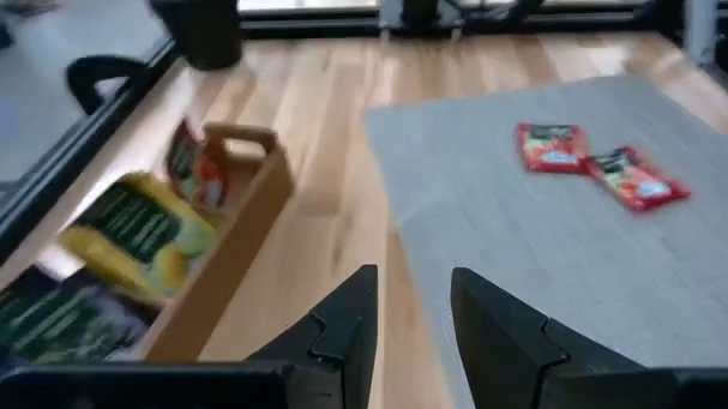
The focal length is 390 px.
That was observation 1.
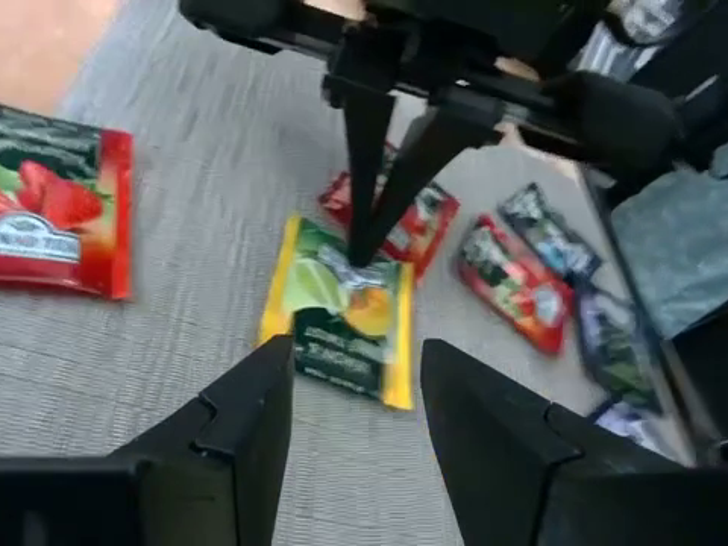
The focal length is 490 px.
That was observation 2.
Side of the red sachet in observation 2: left.
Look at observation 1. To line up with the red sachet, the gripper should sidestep right.
